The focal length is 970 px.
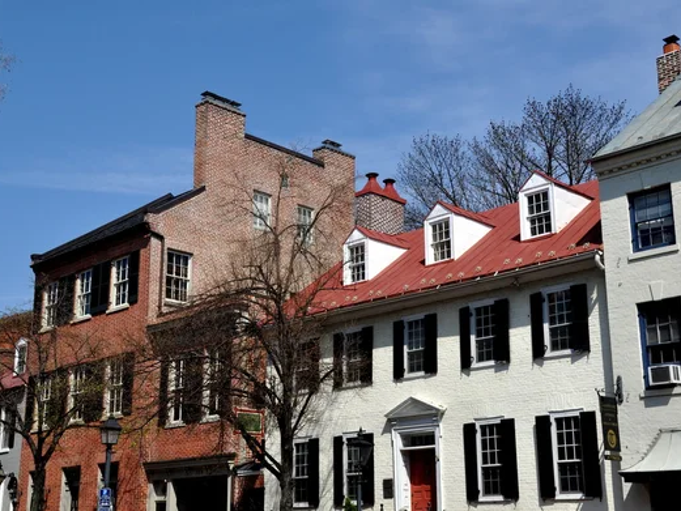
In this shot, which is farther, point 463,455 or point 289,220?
point 289,220

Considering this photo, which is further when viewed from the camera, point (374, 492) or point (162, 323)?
point (162, 323)

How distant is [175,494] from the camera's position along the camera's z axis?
29878 millimetres

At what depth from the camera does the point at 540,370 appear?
21931 millimetres

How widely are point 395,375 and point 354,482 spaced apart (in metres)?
3.01

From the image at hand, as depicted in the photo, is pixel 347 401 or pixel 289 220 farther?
pixel 289 220

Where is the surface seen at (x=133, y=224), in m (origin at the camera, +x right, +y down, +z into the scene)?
(-6.99, -1.06, 32.72)

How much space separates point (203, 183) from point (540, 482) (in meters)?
17.7

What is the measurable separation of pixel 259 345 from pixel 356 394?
321cm

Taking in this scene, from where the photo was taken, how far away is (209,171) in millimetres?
34273

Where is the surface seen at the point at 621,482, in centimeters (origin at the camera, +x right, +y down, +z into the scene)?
(571, 462, 1974)

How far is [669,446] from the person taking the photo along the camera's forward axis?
18.9 meters

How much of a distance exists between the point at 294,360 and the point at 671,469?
934 cm

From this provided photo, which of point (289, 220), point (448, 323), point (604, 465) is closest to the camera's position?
point (604, 465)

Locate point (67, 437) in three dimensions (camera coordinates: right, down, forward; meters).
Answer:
(-9.69, 6.44, 34.26)

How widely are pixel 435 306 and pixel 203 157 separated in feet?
42.5

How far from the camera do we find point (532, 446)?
21.6 m

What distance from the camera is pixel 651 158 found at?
2084 centimetres

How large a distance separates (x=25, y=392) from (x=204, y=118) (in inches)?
496

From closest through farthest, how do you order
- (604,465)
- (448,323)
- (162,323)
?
(604,465)
(448,323)
(162,323)

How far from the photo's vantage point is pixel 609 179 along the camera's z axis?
21585 millimetres

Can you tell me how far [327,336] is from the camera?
2722 centimetres

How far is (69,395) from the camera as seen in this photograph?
107 ft
